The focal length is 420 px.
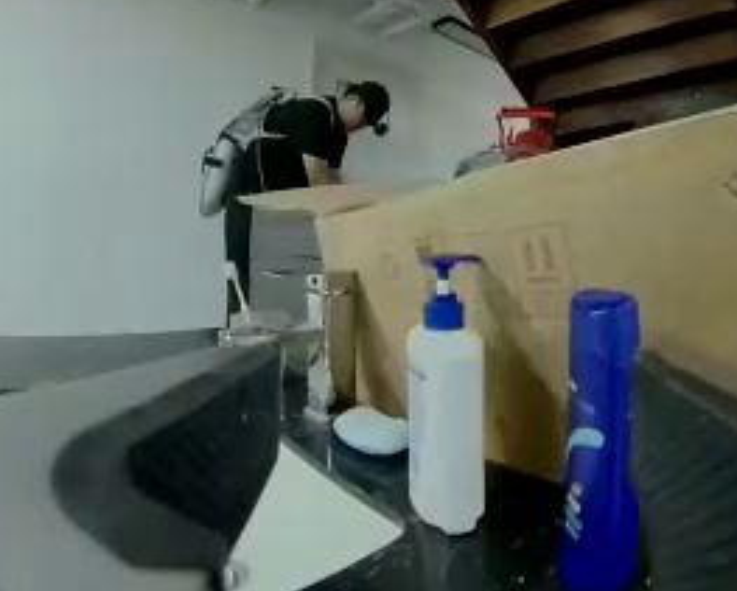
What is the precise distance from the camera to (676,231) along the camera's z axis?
20.5cm

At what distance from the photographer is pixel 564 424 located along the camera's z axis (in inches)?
12.56

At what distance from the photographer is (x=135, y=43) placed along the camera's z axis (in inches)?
82.57

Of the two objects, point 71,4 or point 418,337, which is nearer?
point 418,337

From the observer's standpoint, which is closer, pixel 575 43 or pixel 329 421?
pixel 329 421

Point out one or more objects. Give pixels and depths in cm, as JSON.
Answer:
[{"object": "pump bottle", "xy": [446, 401], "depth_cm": 29.4}, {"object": "blue bottle", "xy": [595, 435], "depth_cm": 21.0}]

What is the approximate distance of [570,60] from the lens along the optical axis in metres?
1.829

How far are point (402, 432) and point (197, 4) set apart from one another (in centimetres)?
285.2

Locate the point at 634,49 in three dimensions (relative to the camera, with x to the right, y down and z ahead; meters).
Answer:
(1.337, -1.162, 1.596)

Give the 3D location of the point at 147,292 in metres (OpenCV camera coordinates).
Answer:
(-1.259, 0.038, 2.418)

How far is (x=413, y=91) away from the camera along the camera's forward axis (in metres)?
3.225

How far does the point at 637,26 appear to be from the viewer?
4.586 feet

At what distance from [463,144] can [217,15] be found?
2154mm

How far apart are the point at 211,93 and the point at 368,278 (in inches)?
96.61

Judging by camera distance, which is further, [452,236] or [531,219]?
[452,236]

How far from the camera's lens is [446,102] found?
3.331 meters

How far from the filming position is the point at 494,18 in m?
1.744

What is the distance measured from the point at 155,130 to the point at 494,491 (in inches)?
101.45
